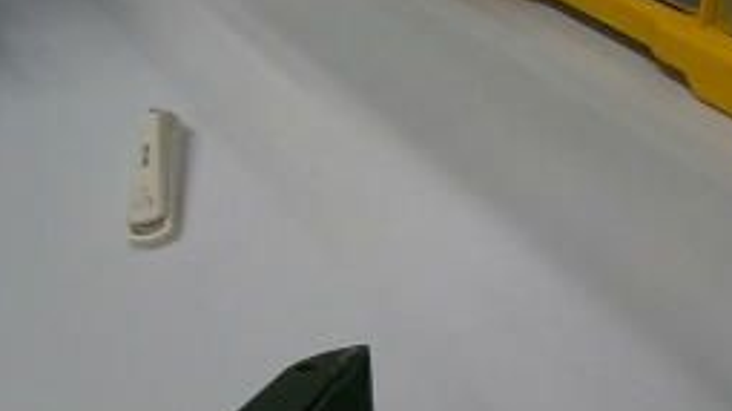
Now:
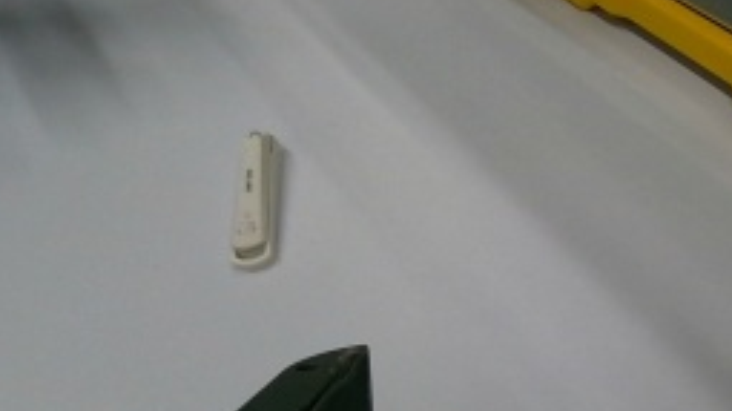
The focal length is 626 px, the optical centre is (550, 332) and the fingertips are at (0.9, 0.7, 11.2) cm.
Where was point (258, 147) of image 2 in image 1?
[156, 123]
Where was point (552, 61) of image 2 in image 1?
[468, 36]
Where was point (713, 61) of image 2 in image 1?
[627, 23]
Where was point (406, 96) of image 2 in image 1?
[316, 72]
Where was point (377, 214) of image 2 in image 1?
[287, 185]
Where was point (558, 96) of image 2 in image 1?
[475, 67]
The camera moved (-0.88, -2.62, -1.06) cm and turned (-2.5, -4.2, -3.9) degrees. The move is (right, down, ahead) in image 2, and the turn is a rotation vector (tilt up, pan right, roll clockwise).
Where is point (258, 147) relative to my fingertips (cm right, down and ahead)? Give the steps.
Match in image 1: (156, 123)
Lens distortion: small
Without the rotation = (156, 123) rotated by (2.5, 4.2, 3.9) degrees = (227, 77)
Shift in y = 77 - 147 = -70 px
Pixels from centre = 77 - 332 = -255 px
Depth = (focal length × move down - pixels from centre × move ahead) / shift = (626 × (-2.62) - (-255) × (-1.06)) / (-70) = (-1640.12 - 270.3) / (-70) = -1910.42 / (-70) = 27.3 cm
Right of the camera = (x - centre x) × depth / focal length = (258 - 550) × 27.3 / 626 = -12.7 cm
Down from the camera = (y - centre y) × depth / focal length = (147 - 332) × 27.3 / 626 = -8.1 cm
Offset = (right, down, depth) - fingertips = (-12.7, -8.1, 27.3) - (0.9, 0.7, 11.2) = (-13.6, -8.8, 16.1) cm
Would the fingertips close on that exact spot? no
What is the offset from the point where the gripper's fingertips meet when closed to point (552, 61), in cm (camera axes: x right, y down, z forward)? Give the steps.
Match in image 1: (468, 36)
Lens distortion: small
Without the rotation = (468, 36) rotated by (2.5, 4.2, 3.9) degrees = (535, 0)
Shift in y = 0 - 61 = -61 px
Pixels from centre = 0 - 332 = -332 px
Depth = (focal length × move down - pixels from centre × move ahead) / shift = (626 × (-2.62) - (-332) × (-1.06)) / (-61) = (-1640.12 - 351.92) / (-61) = -1992.04 / (-61) = 32.7 cm
Right of the camera = (x - centre x) × depth / focal length = (552 - 550) × 32.7 / 626 = 0.1 cm
Down from the camera = (y - centre y) × depth / focal length = (61 - 332) × 32.7 / 626 = -14.2 cm
Offset = (right, down, depth) - fingertips = (0.1, -14.2, 32.7) - (0.9, 0.7, 11.2) = (-0.8, -14.9, 21.5) cm
Would the fingertips close on that exact spot? no
